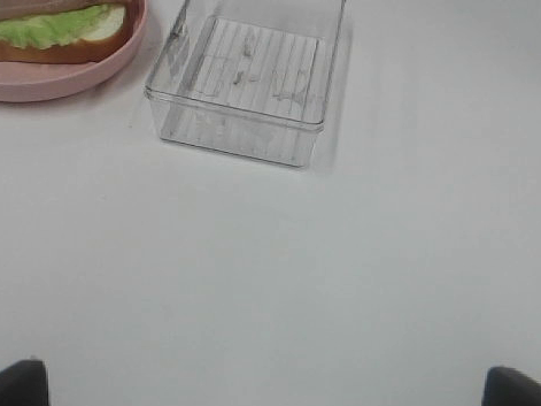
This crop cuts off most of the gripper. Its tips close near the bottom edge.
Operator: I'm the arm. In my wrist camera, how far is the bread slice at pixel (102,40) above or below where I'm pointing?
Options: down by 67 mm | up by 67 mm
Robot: up by 67 mm
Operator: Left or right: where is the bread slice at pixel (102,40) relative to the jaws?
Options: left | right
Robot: left
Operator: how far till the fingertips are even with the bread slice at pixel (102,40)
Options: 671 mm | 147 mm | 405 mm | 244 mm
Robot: 405 mm
